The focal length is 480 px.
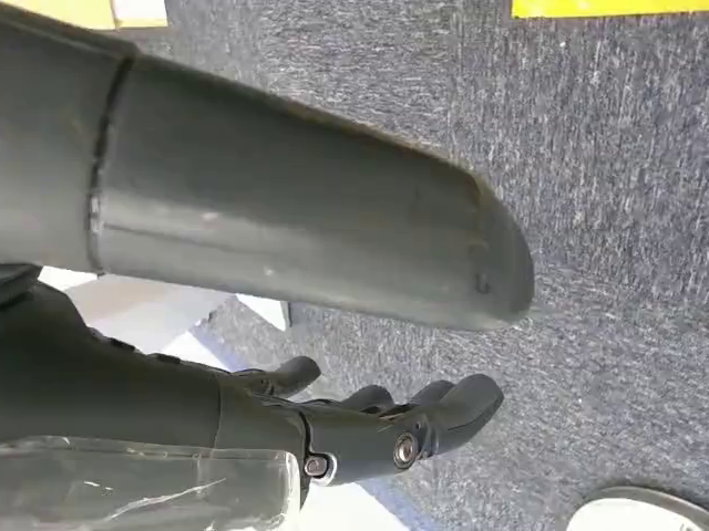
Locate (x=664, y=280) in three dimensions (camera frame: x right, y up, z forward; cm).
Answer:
(35.6, -1.7, 53.6)

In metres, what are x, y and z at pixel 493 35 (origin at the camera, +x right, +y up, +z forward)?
(0.175, 0.289, 0.597)

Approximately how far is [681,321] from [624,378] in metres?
0.12

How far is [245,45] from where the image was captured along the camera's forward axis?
3.239 feet

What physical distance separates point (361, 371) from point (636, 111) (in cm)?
74.2

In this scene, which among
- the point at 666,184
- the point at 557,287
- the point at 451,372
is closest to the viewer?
the point at 666,184

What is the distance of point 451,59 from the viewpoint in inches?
25.64

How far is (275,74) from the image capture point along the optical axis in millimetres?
944

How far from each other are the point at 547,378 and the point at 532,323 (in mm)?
88

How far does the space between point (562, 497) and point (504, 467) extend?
4.14 inches

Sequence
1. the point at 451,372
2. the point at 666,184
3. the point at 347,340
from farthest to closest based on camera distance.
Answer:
1. the point at 347,340
2. the point at 451,372
3. the point at 666,184

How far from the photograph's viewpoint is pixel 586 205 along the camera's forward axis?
57.5cm

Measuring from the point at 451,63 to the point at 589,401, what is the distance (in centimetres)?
50.7

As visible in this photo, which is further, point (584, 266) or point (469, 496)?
point (469, 496)

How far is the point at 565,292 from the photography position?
2.081 feet

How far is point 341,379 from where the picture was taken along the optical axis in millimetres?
1127

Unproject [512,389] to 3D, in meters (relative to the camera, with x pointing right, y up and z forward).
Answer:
(0.252, -0.199, 0.754)

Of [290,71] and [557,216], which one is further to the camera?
[290,71]

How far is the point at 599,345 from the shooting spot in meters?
0.62

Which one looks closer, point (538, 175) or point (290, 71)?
point (538, 175)

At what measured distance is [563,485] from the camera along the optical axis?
0.74 meters

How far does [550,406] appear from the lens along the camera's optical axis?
711 mm

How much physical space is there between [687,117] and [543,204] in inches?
7.30
